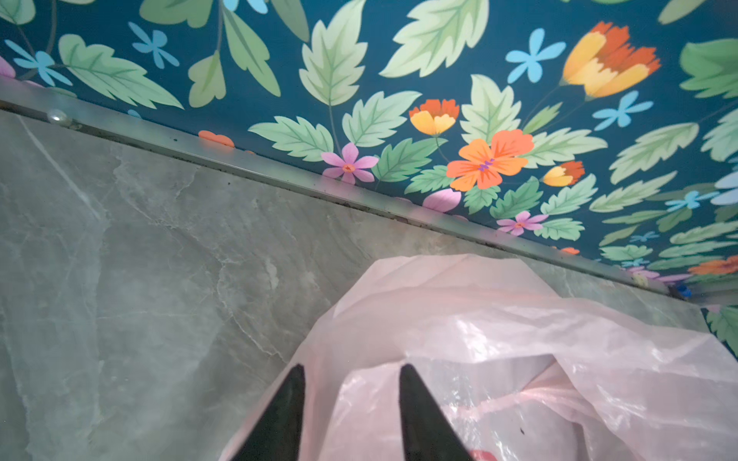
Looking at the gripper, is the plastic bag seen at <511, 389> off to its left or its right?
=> Right.
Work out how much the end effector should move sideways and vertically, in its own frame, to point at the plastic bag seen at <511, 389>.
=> 0.159 m to the right; 0.162 m down.
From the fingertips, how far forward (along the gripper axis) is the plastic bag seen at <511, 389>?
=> 0.102 m.
